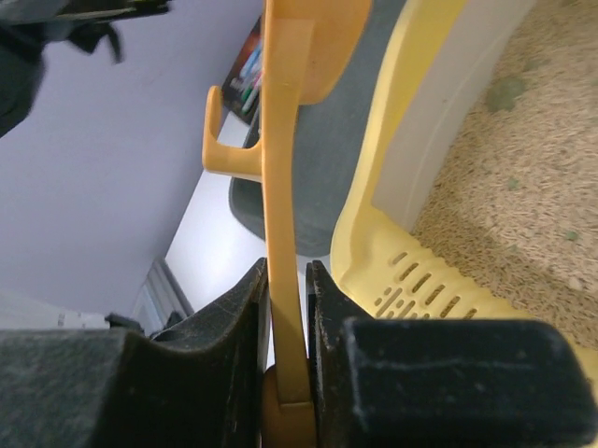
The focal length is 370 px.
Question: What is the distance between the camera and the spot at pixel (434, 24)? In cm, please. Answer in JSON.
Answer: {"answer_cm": 25.5}

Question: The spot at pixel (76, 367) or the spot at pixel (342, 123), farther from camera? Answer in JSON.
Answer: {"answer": "spot at pixel (342, 123)"}

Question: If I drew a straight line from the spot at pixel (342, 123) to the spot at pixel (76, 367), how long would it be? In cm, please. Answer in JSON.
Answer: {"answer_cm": 45.7}

